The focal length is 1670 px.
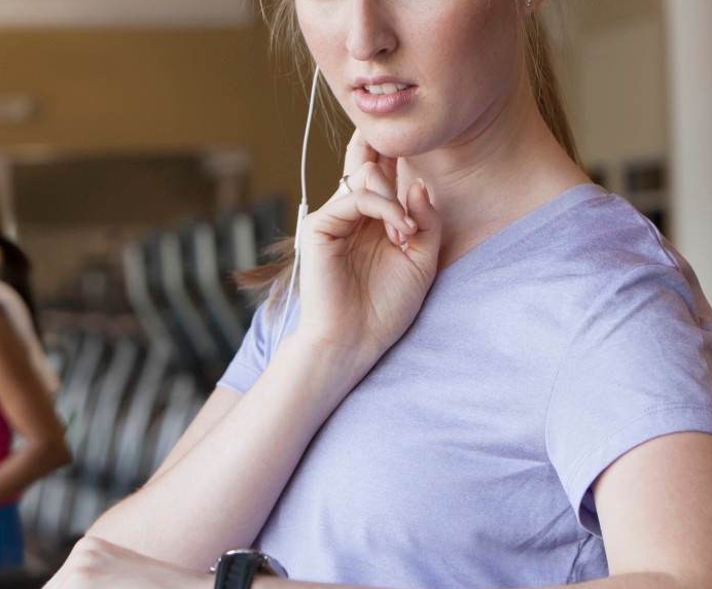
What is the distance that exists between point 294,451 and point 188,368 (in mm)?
5262

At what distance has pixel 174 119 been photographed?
11118mm

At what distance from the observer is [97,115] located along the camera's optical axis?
11.1m

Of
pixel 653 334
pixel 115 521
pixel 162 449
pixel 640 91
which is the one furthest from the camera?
pixel 640 91

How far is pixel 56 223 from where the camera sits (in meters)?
7.43

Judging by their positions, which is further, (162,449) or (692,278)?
(162,449)

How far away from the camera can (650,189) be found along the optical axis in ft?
36.0

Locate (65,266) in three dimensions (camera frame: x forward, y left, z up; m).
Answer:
(5.31, 0.93, 0.09)

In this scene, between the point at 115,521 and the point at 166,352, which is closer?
the point at 115,521

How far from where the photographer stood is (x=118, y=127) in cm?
1109

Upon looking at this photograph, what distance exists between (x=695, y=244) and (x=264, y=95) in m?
3.30

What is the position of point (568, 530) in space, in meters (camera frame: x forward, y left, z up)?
(0.83, -0.10, -0.12)

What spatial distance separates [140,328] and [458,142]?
6534 mm

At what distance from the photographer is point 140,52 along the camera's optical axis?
36.3 ft

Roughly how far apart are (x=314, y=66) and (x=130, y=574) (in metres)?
0.40

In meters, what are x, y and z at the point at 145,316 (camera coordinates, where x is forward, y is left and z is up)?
(6.88, 0.87, -0.09)

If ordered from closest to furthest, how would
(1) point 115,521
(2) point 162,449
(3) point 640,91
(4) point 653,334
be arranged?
(4) point 653,334 → (1) point 115,521 → (2) point 162,449 → (3) point 640,91

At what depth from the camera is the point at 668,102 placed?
34.3ft

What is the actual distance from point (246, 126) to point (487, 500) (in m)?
10.4

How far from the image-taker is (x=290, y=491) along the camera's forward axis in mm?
905

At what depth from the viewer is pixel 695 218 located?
6.34 meters

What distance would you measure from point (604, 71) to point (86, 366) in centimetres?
601
